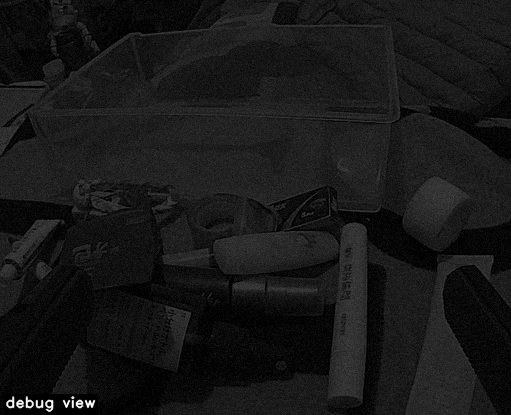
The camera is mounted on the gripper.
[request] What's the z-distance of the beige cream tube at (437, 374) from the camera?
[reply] 0.161m
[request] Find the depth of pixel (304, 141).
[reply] 0.232m
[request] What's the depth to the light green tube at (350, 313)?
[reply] 0.186m
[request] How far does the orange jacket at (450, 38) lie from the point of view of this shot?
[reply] 0.476m
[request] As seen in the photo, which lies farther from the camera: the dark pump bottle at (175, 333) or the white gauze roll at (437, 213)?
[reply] the white gauze roll
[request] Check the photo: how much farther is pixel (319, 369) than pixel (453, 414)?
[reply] 0.041m
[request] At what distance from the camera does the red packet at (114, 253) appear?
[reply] 0.198m
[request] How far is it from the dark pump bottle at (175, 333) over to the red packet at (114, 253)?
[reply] 0.058m
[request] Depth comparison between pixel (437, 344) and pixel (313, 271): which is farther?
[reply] pixel (313, 271)
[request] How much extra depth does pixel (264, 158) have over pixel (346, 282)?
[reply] 0.046m
